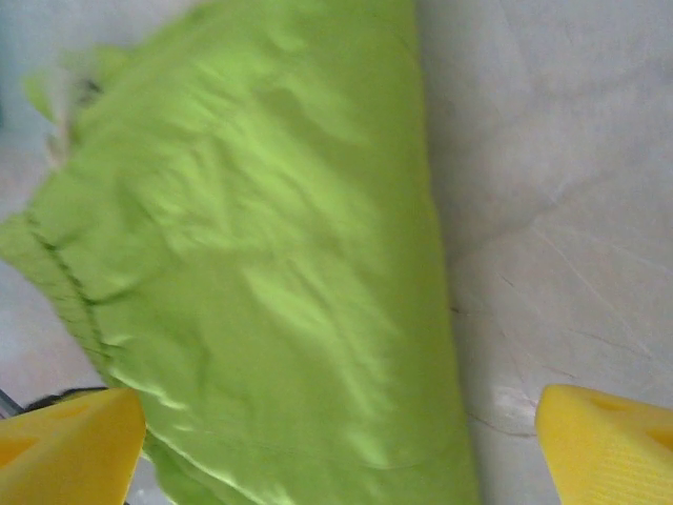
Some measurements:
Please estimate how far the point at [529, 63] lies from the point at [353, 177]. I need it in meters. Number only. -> 0.065
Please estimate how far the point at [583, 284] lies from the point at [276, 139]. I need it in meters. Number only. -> 0.117
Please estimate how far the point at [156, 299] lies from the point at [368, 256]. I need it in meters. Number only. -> 0.126
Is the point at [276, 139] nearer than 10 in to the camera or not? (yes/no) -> yes
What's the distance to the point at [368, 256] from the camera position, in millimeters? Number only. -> 139
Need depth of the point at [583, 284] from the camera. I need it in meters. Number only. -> 0.133
